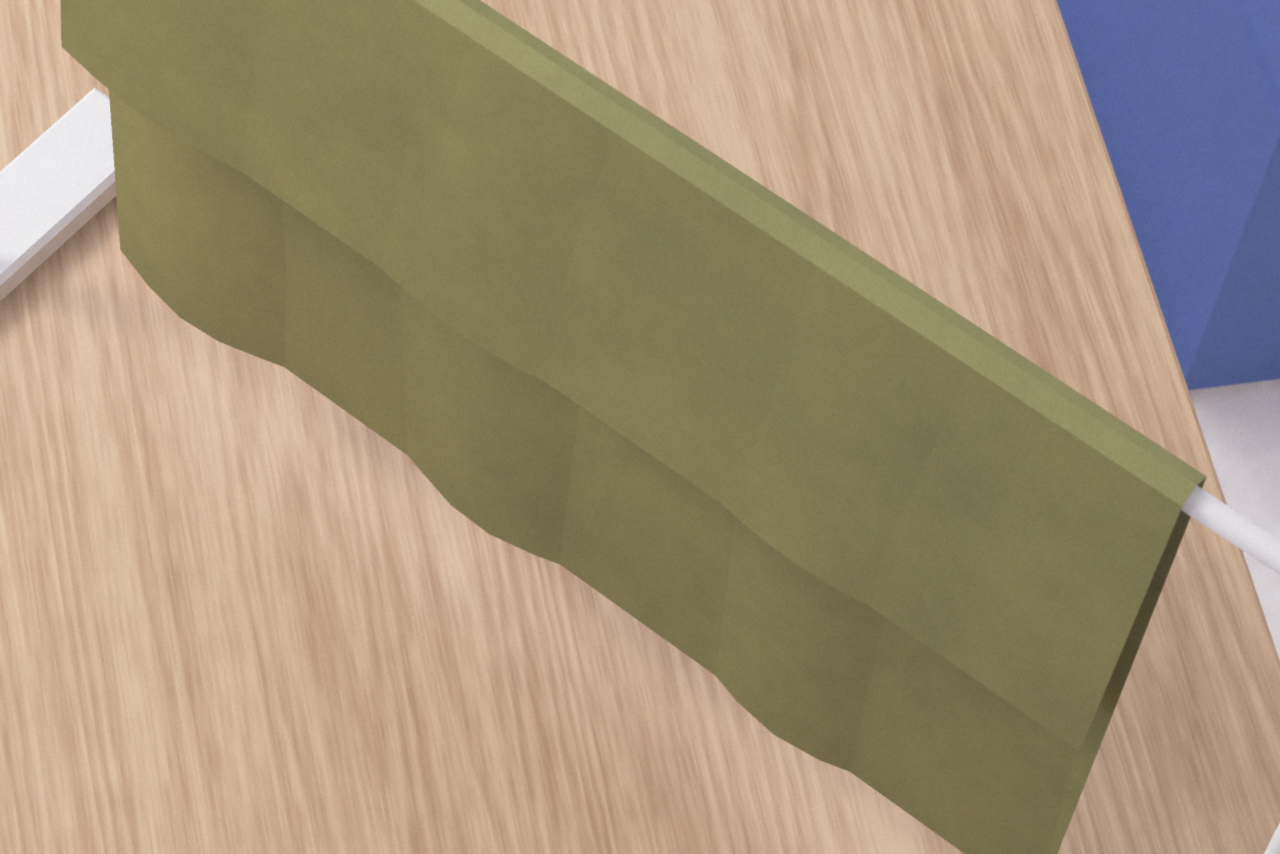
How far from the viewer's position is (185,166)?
1.094 m

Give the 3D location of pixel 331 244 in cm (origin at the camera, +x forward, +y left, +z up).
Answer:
(108.1, 8.7, 5.1)

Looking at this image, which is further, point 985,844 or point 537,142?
point 985,844

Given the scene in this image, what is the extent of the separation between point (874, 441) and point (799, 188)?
1.137 feet

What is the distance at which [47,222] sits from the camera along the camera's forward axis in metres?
1.223

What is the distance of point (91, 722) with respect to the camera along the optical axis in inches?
44.90

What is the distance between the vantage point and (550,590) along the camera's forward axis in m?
1.181

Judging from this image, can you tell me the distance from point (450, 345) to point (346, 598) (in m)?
0.134

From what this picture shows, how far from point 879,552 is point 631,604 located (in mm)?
159

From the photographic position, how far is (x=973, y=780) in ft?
3.455

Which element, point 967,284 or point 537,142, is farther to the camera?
point 967,284

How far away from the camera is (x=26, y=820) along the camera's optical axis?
112.1cm

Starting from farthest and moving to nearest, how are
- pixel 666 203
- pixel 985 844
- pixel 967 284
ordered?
pixel 967 284, pixel 985 844, pixel 666 203

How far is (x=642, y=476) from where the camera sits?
1.057m

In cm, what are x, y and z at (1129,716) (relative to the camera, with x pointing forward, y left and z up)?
(117.6, -14.9, -8.8)

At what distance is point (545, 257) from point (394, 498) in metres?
0.232

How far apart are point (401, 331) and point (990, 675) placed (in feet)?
0.704

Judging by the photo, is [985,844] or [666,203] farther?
[985,844]

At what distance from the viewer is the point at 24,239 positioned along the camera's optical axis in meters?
1.219

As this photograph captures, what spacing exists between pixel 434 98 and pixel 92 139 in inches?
12.13

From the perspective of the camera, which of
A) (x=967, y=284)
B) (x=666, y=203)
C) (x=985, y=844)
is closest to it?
(x=666, y=203)

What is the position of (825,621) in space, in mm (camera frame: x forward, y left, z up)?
(1040, -50, -53)

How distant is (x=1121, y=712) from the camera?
117.6cm
